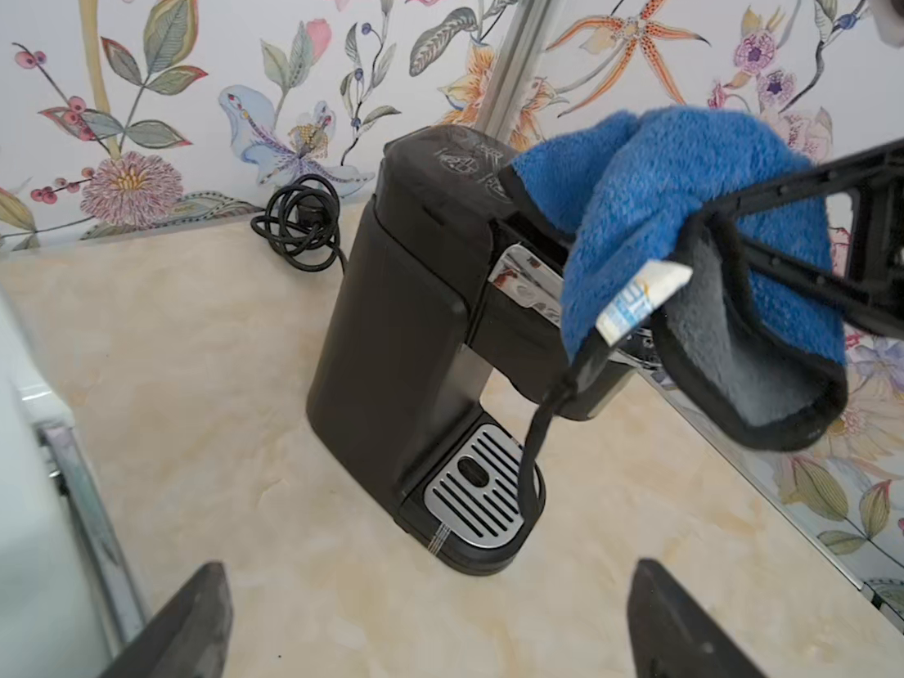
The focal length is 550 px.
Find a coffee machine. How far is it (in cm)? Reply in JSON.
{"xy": [449, 300], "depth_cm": 31.4}
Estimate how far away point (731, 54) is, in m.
0.566
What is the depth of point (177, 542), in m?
0.354
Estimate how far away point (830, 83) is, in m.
0.510
